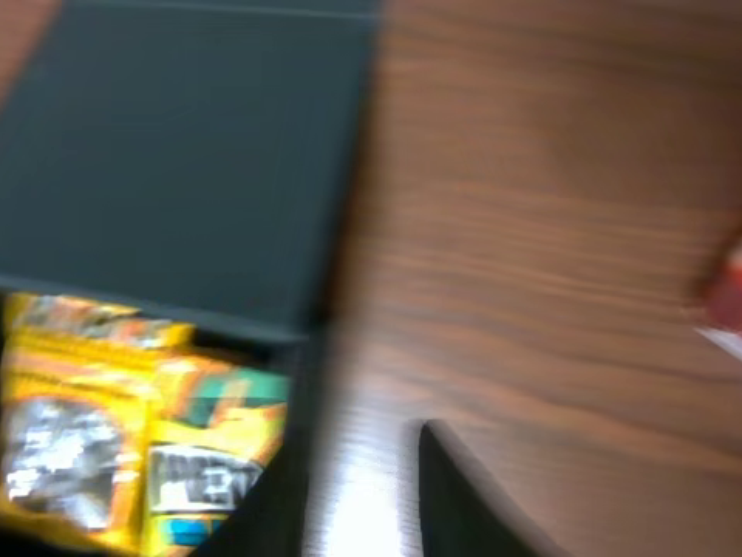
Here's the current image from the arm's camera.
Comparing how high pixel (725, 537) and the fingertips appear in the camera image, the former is lower.
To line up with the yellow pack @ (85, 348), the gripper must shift left.
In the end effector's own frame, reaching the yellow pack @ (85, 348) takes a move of 0.151 m to the left, 0.081 m down and 0.164 m forward.
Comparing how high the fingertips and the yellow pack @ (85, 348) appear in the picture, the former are lower.
